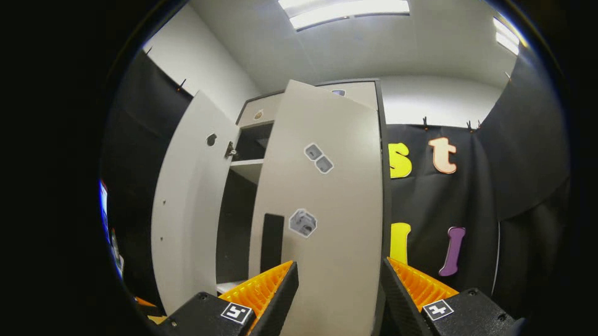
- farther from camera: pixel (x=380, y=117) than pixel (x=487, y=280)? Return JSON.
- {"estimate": false}
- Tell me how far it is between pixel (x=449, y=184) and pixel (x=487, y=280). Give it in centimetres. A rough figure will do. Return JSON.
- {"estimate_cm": 73}
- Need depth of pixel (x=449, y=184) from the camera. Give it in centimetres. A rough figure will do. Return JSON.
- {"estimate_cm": 80}
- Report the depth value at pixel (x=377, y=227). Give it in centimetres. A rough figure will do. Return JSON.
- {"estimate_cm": 31}
